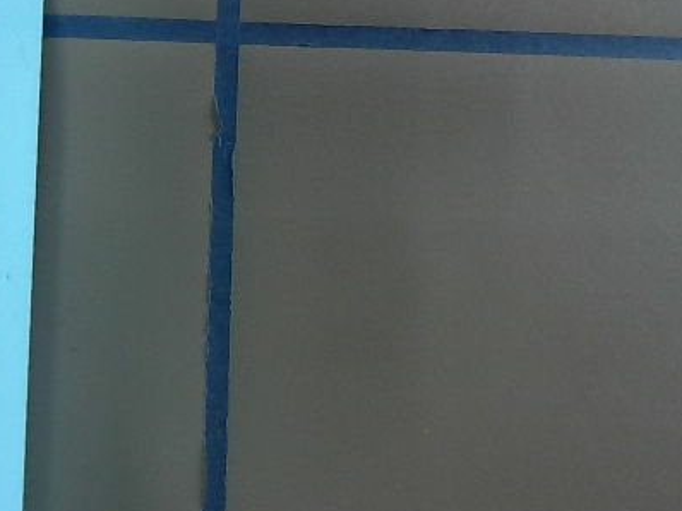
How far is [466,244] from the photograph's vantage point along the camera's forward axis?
0.36 metres

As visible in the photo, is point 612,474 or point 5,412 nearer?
point 5,412

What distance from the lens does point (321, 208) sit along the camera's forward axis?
35.0 cm

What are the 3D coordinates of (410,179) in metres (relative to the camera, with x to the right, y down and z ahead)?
(0.031, -0.034, 0.354)

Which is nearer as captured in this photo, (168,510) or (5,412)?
(5,412)

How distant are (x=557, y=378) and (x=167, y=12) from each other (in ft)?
0.78

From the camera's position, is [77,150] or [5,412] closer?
[5,412]

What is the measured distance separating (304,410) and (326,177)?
0.339ft

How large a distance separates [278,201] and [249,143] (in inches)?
1.13

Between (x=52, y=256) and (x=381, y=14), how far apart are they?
180mm

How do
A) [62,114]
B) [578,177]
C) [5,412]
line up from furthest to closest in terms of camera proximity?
[578,177] → [62,114] → [5,412]

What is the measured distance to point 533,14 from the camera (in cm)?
35.6

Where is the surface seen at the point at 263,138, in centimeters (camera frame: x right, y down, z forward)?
(-3.4, -5.2, 34.7)

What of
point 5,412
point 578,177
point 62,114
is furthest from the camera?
point 578,177

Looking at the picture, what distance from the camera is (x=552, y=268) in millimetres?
361

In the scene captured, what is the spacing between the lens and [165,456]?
34.8 centimetres

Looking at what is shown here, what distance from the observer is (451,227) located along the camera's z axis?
356 millimetres

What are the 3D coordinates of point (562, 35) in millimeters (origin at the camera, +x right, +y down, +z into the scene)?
(101, -100, 358)

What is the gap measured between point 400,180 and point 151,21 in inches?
5.13

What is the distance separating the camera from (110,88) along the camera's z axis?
0.34 m

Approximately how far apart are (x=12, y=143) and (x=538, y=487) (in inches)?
10.43

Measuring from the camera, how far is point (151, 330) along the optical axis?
0.34 metres

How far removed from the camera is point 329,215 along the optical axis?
35.1 centimetres
